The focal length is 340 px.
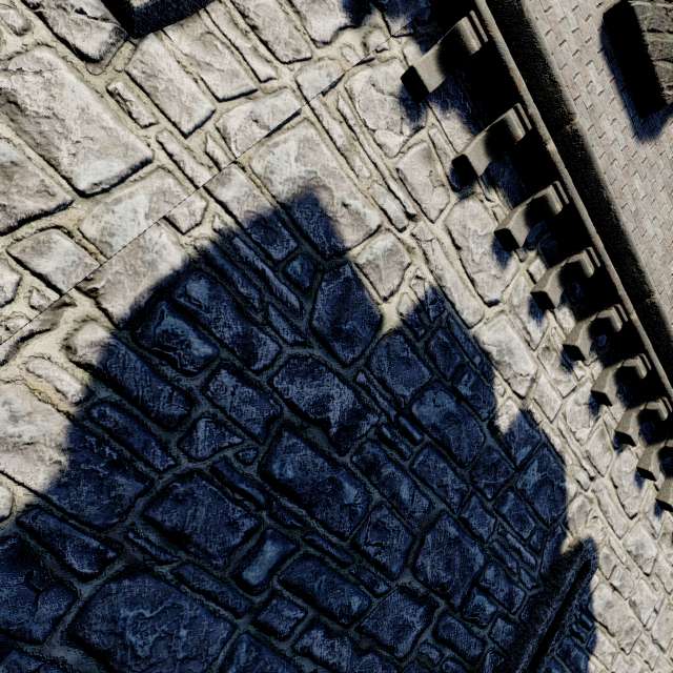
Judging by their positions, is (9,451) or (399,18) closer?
(9,451)

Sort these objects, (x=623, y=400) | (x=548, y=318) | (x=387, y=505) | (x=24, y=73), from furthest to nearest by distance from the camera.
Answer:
(x=623, y=400) → (x=548, y=318) → (x=387, y=505) → (x=24, y=73)

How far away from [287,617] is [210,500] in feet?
4.94

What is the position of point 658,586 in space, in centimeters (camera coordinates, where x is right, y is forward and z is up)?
(602, 629, -467)

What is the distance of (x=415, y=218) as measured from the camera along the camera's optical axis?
12.1 feet

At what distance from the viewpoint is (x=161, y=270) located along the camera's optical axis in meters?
2.71

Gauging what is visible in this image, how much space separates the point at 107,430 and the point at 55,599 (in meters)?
1.30

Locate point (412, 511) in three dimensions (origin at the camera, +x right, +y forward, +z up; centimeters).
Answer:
(87, 386, -201)

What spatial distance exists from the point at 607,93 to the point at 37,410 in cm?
672

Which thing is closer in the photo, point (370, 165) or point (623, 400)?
point (370, 165)

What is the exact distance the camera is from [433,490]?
3.97 meters

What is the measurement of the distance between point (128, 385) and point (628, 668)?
30.8 feet

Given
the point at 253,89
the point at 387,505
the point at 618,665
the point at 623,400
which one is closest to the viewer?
the point at 253,89

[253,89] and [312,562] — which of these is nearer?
[253,89]

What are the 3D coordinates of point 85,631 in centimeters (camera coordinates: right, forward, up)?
(-195, 262, -230)

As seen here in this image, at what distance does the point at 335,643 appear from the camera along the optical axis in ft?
11.6

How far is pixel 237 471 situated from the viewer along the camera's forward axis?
303 centimetres

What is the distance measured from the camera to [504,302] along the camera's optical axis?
14.1 ft

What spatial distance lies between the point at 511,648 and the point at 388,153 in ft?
21.7

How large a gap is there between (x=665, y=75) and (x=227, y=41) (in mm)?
5083

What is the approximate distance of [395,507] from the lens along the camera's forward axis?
3.76m

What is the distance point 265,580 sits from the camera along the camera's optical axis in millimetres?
3191

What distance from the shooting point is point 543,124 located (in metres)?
3.78
